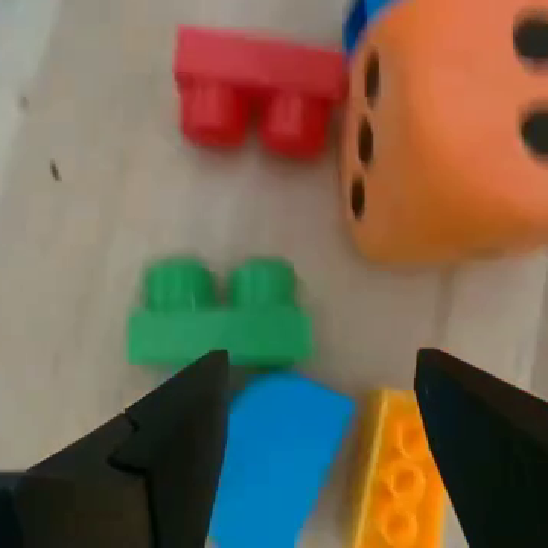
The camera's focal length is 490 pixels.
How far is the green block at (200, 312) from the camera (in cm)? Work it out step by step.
Real span ≈ 5.9 cm
Edge pixels: (133, 312), (305, 312)
Apparent span = 305 − 133 = 172 px
Depth = focal length × real span ÷ apparent span = 490 × 5.9 ÷ 172 = 16.8 cm
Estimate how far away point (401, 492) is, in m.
0.179
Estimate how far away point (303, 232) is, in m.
0.210
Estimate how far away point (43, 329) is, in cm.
19.2
